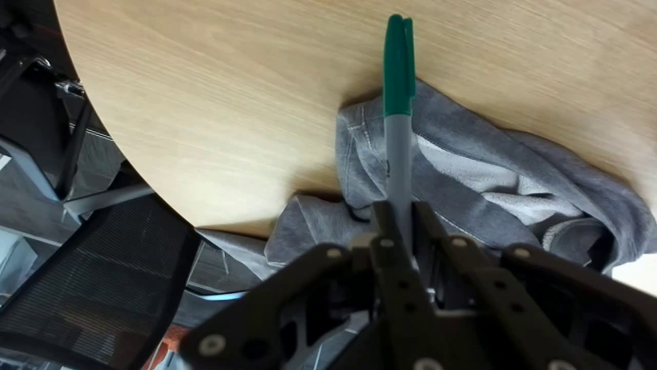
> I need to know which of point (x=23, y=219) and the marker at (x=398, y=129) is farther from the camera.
point (x=23, y=219)
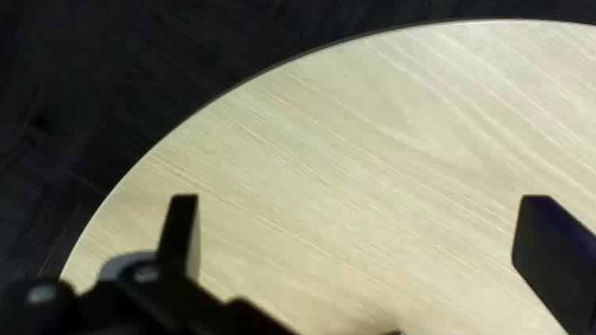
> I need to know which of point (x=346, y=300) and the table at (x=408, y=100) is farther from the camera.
point (x=346, y=300)
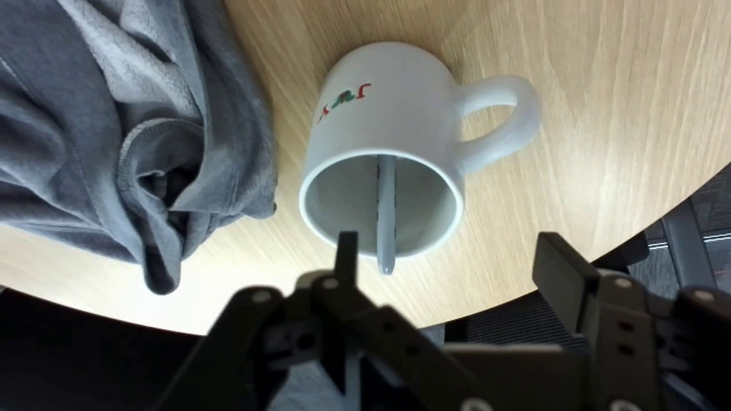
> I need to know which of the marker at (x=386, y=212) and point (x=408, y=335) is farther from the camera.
marker at (x=386, y=212)
